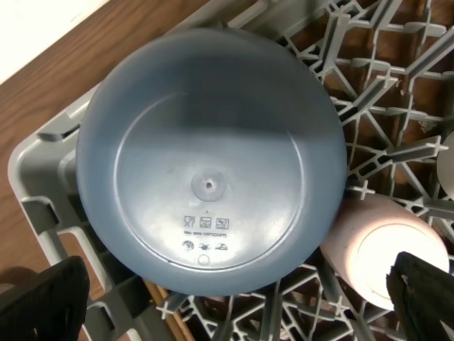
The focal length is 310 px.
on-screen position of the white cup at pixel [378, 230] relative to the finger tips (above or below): above
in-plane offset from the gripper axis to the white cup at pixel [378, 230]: right 0.08 m and down 0.04 m
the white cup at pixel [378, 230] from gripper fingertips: 0.12 m
